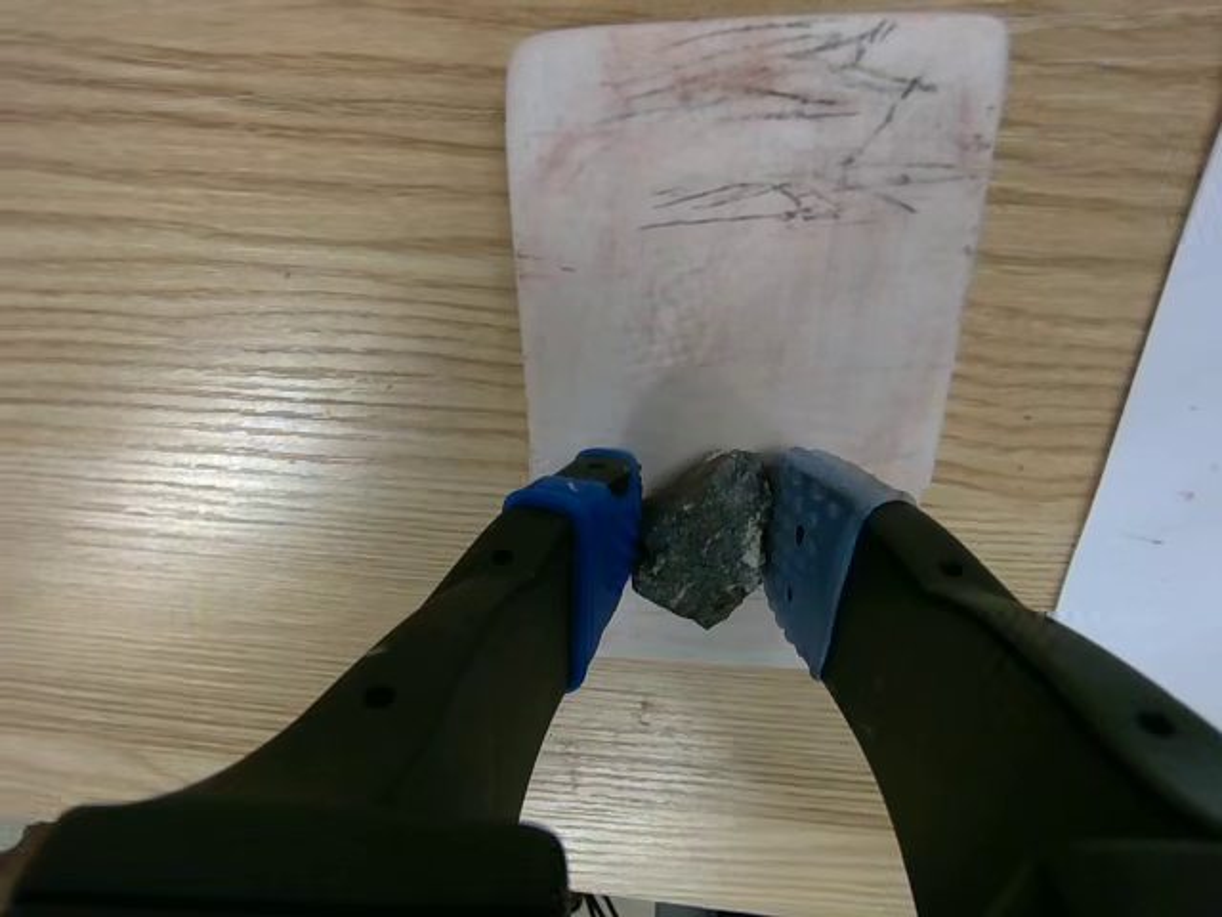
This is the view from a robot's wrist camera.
The real width of the dark grey mineral is roughly 2.0 centimeters.
From the viewpoint of this photo, the dark grey mineral is 12.7 centimeters away.
The white streak plate has a depth from the camera of 10.3 centimeters.
